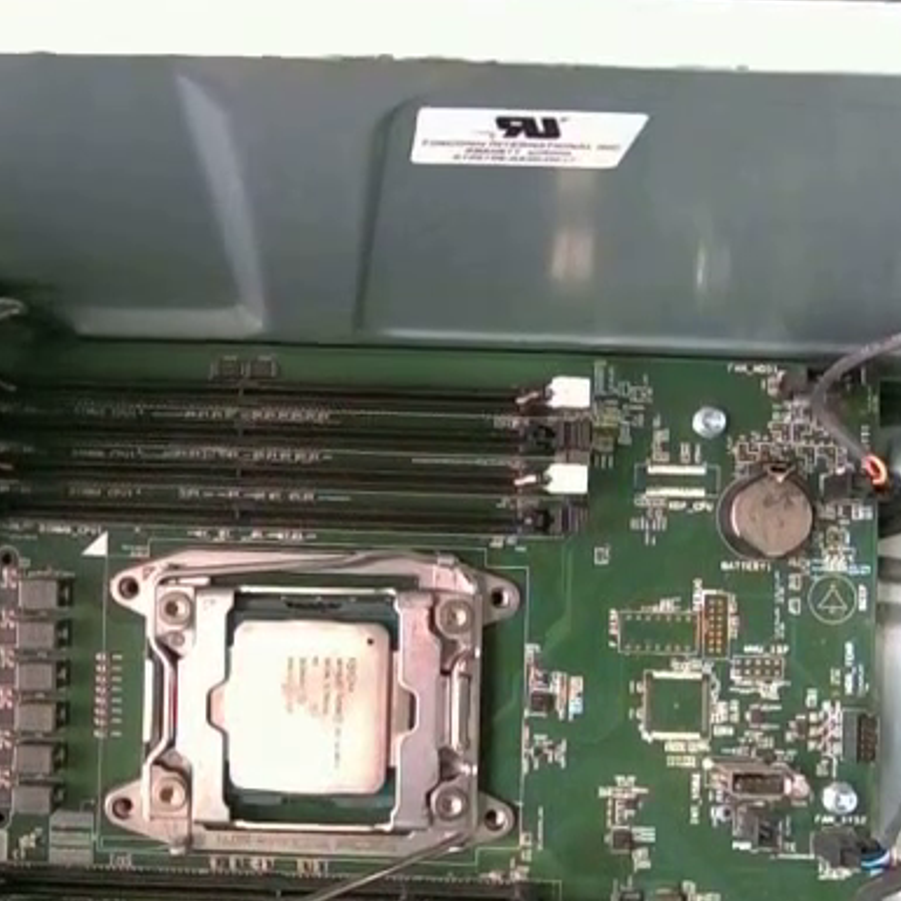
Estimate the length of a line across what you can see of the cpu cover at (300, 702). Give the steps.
Actual size ≈ 8.3 cm
Endpoints: (145, 699), (478, 707)
Size in pixels = sqrt((478 - 145)^2 + (707 - 699)^2) = 333 px
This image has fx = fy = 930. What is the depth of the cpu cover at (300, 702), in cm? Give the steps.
Depth = focal length * actual size / size in pixels = 930 * 8.3 / 333 = 23.2 cm
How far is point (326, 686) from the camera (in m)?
0.227
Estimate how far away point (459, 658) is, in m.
0.230
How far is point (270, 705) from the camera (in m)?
0.228
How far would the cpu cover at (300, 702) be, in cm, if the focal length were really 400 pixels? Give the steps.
Depth = focal length * actual size / size in pixels = 400 * 8.3 / 333 = 10.0 cm
